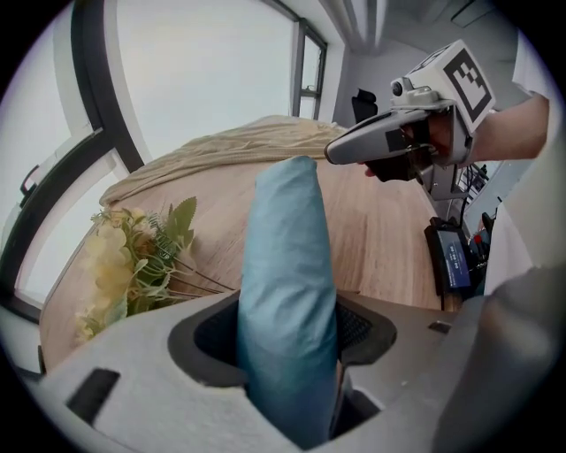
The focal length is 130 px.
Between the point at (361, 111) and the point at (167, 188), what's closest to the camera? The point at (167, 188) is the nearer one.
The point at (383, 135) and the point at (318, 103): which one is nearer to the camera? The point at (383, 135) is the nearer one.
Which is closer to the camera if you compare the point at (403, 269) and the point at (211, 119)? The point at (403, 269) is the nearer one.
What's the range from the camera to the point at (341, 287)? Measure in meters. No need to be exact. Close to 0.13 meters.
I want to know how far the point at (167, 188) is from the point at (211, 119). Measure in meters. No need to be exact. ~0.77 meters
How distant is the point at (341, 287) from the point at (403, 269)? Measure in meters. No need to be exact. It's about 0.10 meters.
